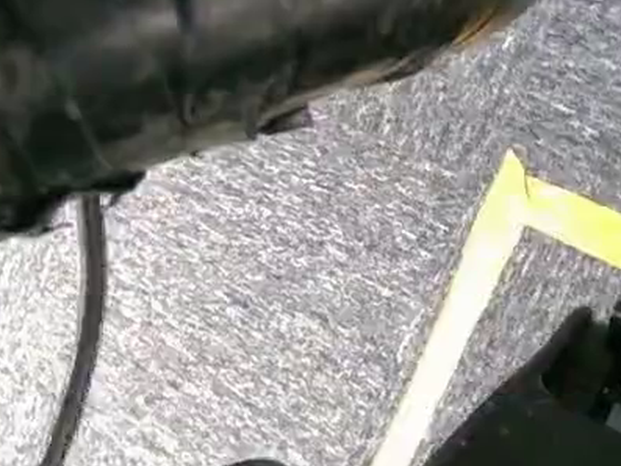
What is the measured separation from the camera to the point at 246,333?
0.419 metres

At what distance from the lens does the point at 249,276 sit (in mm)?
423

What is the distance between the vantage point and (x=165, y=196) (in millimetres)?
453

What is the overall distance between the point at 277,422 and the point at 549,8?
0.939 ft

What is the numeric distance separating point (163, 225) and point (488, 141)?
213mm

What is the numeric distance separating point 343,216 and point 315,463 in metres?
0.145

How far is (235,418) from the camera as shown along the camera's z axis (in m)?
0.414

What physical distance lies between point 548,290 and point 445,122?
0.112 meters

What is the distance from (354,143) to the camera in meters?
0.412

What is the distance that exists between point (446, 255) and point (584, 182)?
0.084 meters

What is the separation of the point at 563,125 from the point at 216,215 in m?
0.215

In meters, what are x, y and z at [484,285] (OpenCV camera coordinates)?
(0.096, 0.029, 0.372)

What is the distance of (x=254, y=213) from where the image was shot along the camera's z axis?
427mm

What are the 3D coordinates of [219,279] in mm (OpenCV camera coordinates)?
(-57, 29, 430)

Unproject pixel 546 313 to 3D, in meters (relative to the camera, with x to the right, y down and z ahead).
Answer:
(0.126, 0.043, 0.357)

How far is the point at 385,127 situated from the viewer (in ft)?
1.333

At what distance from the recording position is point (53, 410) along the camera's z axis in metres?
0.463

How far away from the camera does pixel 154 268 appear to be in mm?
448
